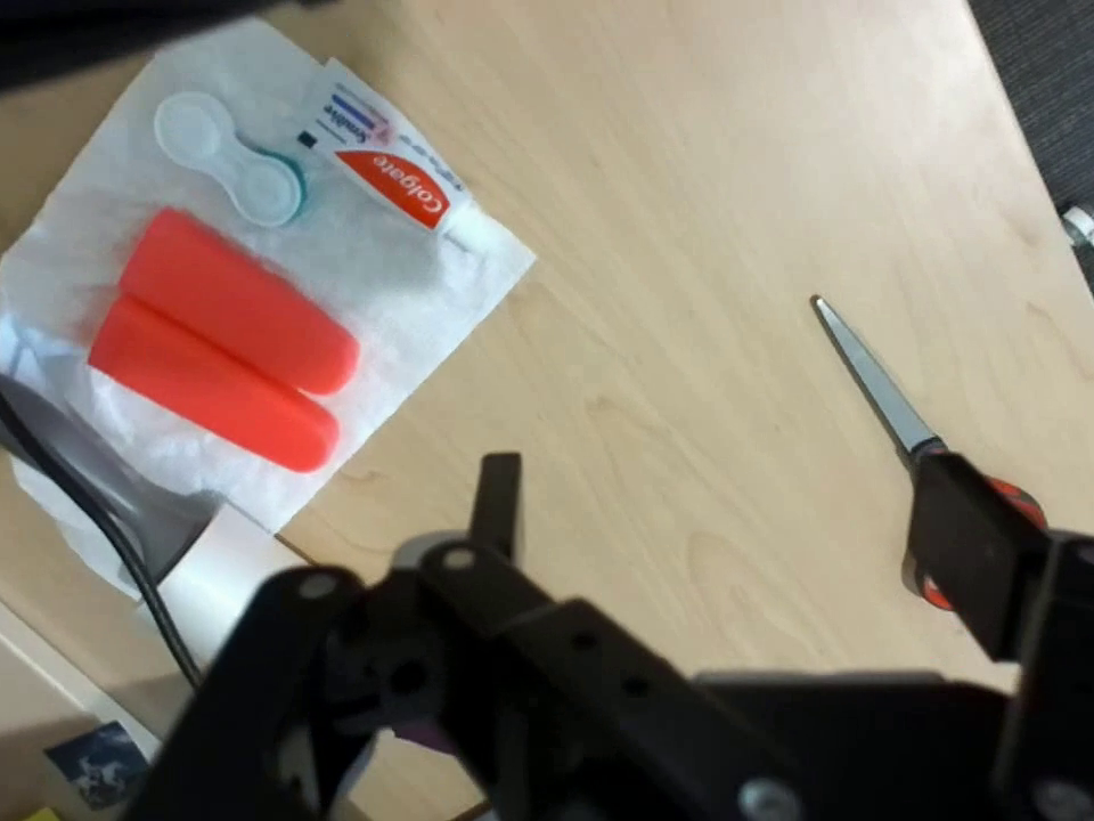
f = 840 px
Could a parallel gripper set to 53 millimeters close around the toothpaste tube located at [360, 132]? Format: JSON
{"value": true}

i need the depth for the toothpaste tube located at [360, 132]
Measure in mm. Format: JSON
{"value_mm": 353}

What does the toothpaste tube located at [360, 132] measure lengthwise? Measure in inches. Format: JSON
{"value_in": 3.7}

